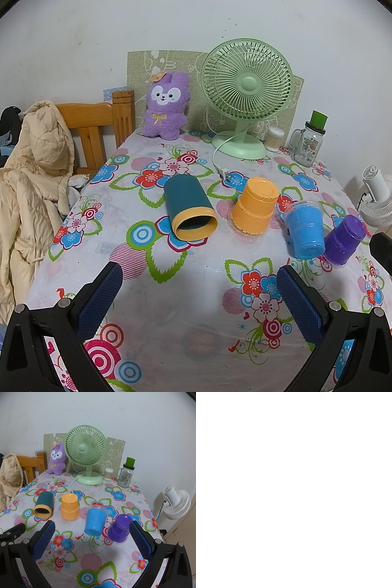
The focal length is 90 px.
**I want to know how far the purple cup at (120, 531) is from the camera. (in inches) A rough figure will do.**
Maybe 9 inches.

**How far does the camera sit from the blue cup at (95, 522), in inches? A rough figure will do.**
That's 10 inches.

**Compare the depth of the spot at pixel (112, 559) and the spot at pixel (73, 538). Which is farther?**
That's the spot at pixel (73, 538).

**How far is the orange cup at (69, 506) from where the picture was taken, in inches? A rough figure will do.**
The camera is 11 inches from the orange cup at (69, 506).

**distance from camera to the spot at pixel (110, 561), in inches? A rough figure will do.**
That's 8 inches.

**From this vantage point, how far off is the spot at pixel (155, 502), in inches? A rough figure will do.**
Looks like 31 inches.

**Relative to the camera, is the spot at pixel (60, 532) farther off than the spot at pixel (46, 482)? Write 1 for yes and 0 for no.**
0

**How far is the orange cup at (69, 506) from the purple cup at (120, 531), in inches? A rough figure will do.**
The distance is about 7 inches.

